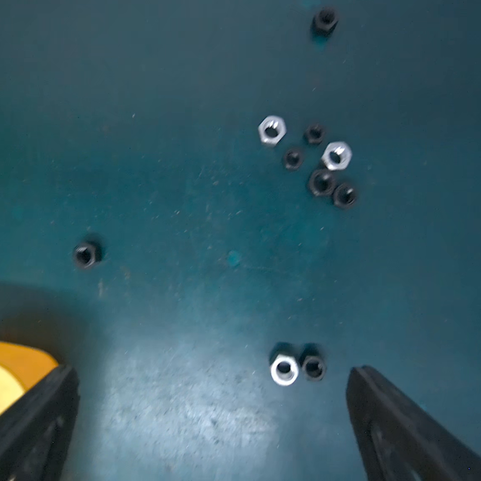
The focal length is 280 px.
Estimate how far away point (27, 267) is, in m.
0.306
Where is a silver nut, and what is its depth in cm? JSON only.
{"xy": [272, 126], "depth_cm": 28.6}
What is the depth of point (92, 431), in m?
0.286
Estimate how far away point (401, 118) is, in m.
0.276
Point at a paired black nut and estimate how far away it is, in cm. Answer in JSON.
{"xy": [325, 20], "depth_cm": 28.7}
